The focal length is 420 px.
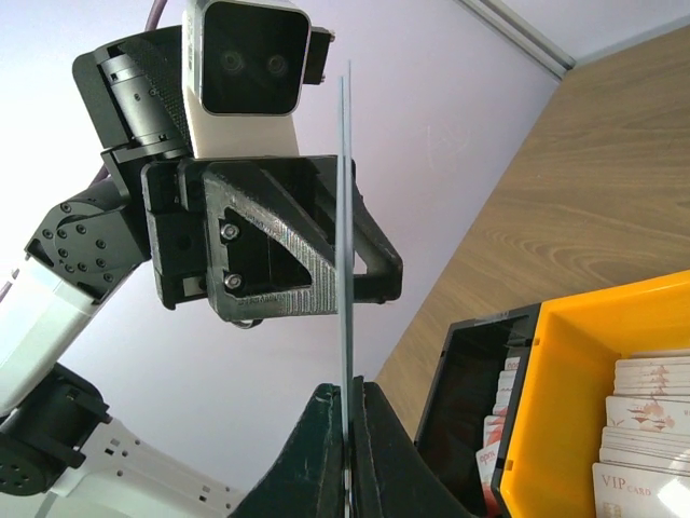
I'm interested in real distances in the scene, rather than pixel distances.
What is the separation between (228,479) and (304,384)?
0.23 m

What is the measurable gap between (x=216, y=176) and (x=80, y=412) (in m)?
0.37

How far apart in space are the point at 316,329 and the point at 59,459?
1.387 feet

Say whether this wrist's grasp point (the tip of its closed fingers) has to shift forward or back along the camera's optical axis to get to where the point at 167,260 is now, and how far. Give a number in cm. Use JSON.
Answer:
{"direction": "forward", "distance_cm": 8.5}

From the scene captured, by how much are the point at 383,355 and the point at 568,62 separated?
577 mm

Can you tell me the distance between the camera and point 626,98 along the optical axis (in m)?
0.49

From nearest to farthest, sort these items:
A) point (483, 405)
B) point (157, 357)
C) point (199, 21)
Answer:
point (199, 21)
point (483, 405)
point (157, 357)

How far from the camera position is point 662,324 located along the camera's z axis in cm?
26.4

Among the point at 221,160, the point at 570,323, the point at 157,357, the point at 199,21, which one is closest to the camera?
the point at 199,21

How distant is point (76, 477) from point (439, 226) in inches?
23.38

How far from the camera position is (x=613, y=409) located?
11.43 inches

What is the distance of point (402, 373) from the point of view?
645mm

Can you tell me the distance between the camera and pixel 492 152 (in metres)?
0.71

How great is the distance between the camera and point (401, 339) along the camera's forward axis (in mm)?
713

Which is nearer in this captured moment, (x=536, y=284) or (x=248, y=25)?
(x=248, y=25)

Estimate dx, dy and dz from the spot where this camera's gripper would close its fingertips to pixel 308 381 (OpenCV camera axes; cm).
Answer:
(-6.8, 18.4, 66.2)

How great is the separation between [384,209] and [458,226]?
5.29 inches

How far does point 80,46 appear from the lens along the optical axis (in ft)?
1.91

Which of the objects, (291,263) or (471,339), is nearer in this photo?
(291,263)

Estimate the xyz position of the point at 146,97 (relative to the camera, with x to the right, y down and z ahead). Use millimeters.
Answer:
(-106, -86, 222)

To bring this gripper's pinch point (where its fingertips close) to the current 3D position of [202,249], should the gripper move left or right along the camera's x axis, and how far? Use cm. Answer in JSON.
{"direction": "left", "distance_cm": 6.5}

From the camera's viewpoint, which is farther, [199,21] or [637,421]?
[637,421]

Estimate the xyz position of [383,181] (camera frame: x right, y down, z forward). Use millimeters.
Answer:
(61, -131, 704)

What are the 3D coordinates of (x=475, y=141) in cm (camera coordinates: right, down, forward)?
(21.7, -20.0, 70.7)

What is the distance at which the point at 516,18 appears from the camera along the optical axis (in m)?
0.66

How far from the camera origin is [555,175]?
1.785 feet

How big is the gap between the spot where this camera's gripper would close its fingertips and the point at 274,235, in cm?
7.3
